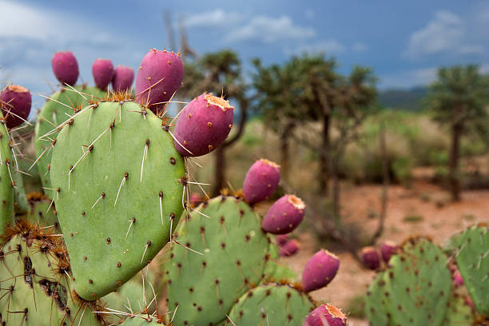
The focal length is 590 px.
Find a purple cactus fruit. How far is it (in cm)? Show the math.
Location: (203, 125)
Opposite edges: (180, 153), (224, 99)
Apparent size = √((224 - 180)² + (153 - 99)²) = 70 px
Physical size ≈ 6.0 cm
Depth = focal length × physical size / apparent size = 590 × 6.0 / 70 = 50.6 cm
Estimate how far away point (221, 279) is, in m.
0.603
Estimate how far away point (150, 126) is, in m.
0.526
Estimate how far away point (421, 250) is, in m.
0.710
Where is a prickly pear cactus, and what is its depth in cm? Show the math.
Location: (114, 192)
Opposite edges: (105, 294), (122, 99)
Apparent size = √((122 - 105)² + (294 - 99)²) = 196 px
Physical size ≈ 17.5 cm
Depth = focal length × physical size / apparent size = 590 × 17.5 / 196 = 52.7 cm
